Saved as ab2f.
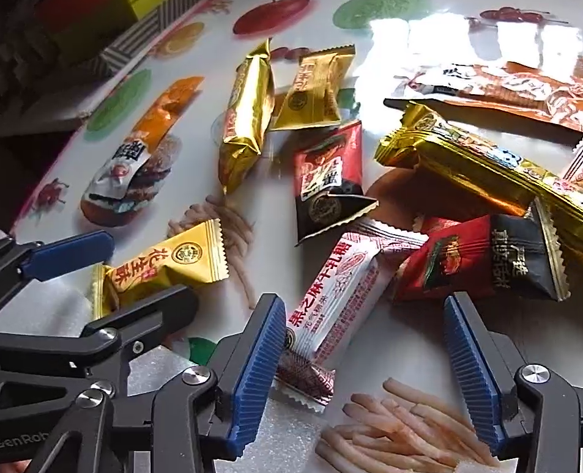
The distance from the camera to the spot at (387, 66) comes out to 21cm.
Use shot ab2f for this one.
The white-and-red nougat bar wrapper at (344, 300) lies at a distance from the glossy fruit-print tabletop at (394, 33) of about 21cm.
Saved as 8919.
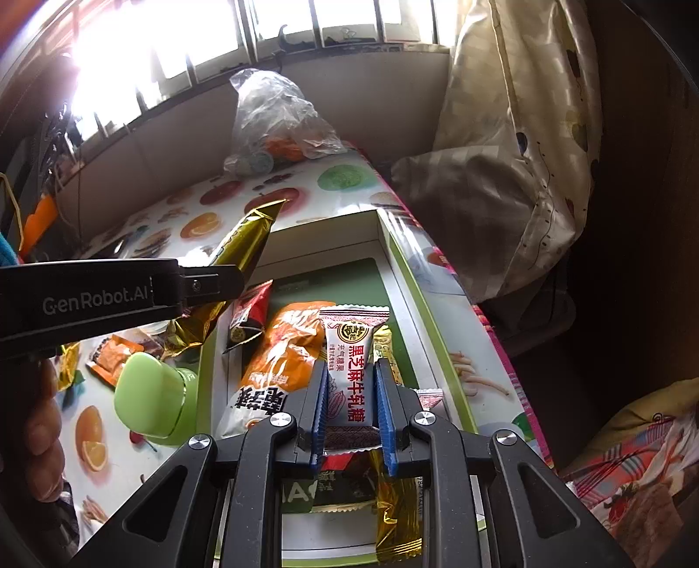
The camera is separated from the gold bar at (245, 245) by 15cm.
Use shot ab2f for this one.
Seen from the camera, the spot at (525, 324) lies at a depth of 11cm.
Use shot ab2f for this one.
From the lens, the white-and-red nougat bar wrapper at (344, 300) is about 12cm away.
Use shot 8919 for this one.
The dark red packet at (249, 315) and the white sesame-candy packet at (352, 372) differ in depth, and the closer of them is the white sesame-candy packet.
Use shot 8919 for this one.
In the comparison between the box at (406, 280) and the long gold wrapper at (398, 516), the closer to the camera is the long gold wrapper.
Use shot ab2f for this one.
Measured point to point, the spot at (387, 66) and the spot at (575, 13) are 17cm apart.
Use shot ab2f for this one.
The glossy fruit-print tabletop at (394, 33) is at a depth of 24cm.
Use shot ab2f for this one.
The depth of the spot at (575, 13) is 19cm.
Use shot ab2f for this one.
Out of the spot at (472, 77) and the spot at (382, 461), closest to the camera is the spot at (382, 461).
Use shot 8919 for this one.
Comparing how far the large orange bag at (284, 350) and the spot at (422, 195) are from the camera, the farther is the spot at (422, 195).
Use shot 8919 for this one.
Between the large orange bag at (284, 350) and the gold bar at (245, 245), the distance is 7cm.
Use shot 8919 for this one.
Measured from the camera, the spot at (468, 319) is 19cm away.
